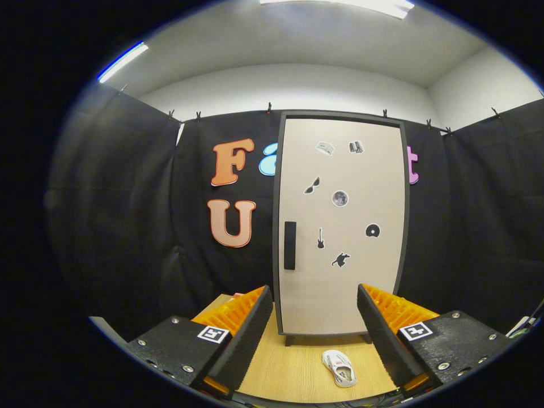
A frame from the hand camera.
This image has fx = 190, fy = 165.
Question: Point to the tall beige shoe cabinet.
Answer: (340, 226)

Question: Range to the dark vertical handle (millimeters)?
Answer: 461

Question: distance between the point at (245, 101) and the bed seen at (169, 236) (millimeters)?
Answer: Not in this picture

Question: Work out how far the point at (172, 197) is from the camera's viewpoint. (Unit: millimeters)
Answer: 1146

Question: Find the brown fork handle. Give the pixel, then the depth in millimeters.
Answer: No brown fork handle visible

